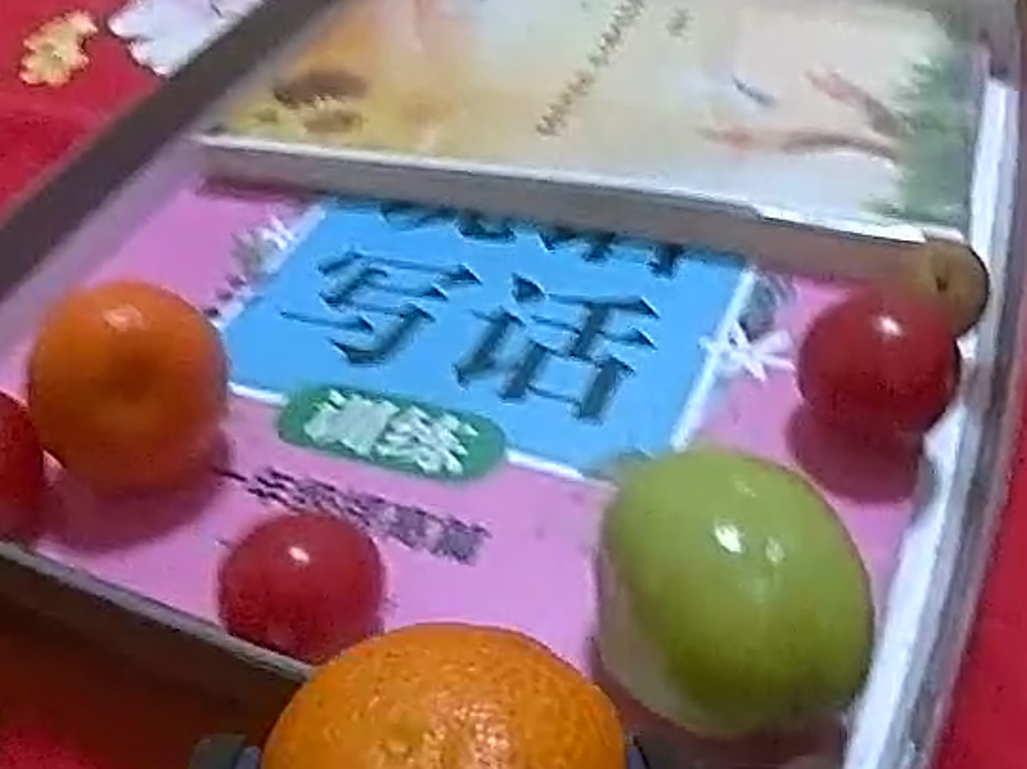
> Is the green fruit at pixel x=728, y=580 too wide to fit in the gripper, which opens to 0.053 m? Write 1 for yes and 0 for no.
0
> With the wrist camera held in place, toward which side should the green fruit at pixel x=728, y=580 be moved to centre it horizontally in the image?
left
